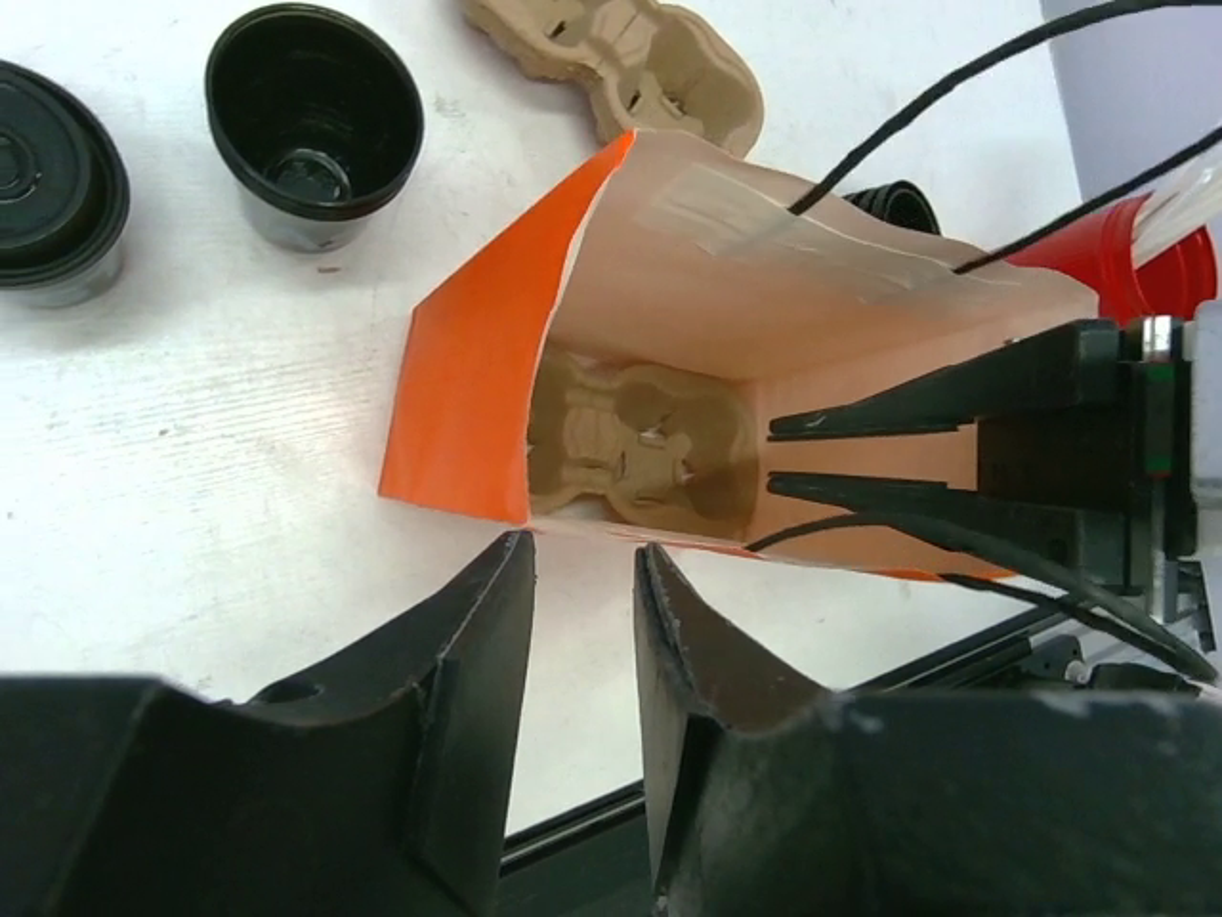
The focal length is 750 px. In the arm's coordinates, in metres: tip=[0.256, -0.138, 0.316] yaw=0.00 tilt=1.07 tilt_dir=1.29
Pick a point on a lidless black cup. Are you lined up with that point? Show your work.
Lidless black cup: pixel (316, 113)
Spot straight below the gripper: (368, 552)
Error right in the image: about -0.043 m
Error up in the image: about 0.222 m
Image right, in the arm's axes = (cos(yaw), sin(yaw)) = (cos(0.00), sin(0.00)) = (1.000, 0.000)
Image up, in the arm's axes = (-sin(yaw), cos(yaw)) = (0.000, 1.000)
Move = error right * image right + error up * image up = -0.043 * (1.000, 0.000) + 0.222 * (0.000, 1.000) = (-0.043, 0.222) m
New position = tip + move = (0.256, -0.138) + (-0.043, 0.222) = (0.213, 0.084) m
Length of the move = sqrt((-0.043)^2 + 0.222^2) = 0.226 m
Lined up (within 0.02 m)? 0.226 >= 0.02, so no
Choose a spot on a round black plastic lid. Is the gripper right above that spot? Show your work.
Round black plastic lid: pixel (62, 170)
Spot straight below the gripper: (368, 552)
Error right in the image: about -0.134 m
Error up in the image: about 0.143 m
Image right, in the arm's axes = (cos(yaw), sin(yaw)) = (cos(0.00), sin(0.00)) = (1.000, 0.000)
Image up, in the arm's axes = (-sin(yaw), cos(yaw)) = (0.000, 1.000)
Move = error right * image right + error up * image up = -0.134 * (1.000, 0.000) + 0.143 * (0.000, 1.000) = (-0.134, 0.143) m
New position = tip + move = (0.256, -0.138) + (-0.134, 0.143) = (0.122, 0.005) m
Length of the move = sqrt((-0.134)^2 + 0.143^2) = 0.196 m
Lined up (within 0.02 m)? 0.196 >= 0.02, so no
